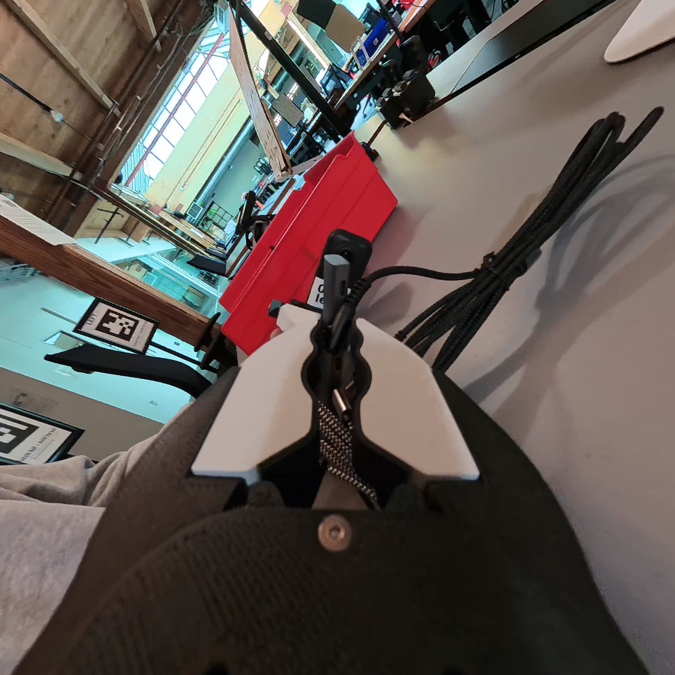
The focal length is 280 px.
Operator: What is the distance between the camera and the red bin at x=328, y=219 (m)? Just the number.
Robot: 0.343
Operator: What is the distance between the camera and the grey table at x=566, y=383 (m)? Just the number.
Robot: 0.134
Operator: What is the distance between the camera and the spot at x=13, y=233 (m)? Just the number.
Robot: 1.377
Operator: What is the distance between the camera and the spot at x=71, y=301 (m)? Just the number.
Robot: 4.890
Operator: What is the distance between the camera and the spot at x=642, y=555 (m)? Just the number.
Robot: 0.093
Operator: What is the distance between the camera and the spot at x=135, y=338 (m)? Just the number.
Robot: 1.509
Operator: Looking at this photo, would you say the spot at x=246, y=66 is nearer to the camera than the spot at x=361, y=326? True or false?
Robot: False.
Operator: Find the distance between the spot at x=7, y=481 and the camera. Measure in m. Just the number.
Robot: 0.270
